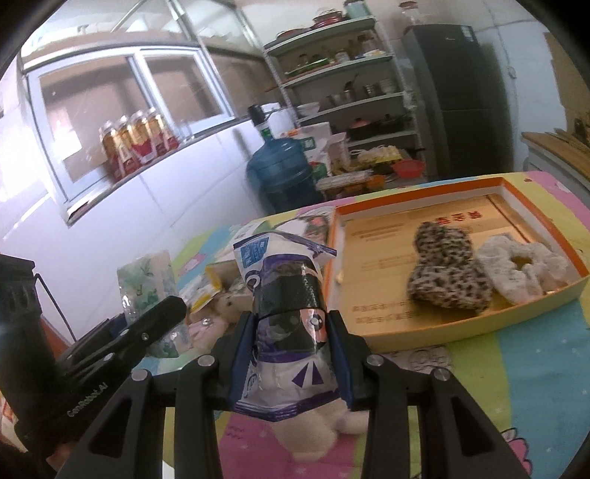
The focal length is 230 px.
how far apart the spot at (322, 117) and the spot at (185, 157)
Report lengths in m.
Just about 1.572 m.

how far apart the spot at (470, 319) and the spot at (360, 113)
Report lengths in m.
Just about 2.134 m.

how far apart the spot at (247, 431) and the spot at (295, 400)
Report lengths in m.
Just about 0.128 m.

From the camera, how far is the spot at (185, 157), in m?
The camera is 0.708 m from the spot at (185, 157).

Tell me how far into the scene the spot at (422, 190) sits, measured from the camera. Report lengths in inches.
Depth: 11.9 in.

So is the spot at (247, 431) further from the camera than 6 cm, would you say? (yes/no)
Yes.

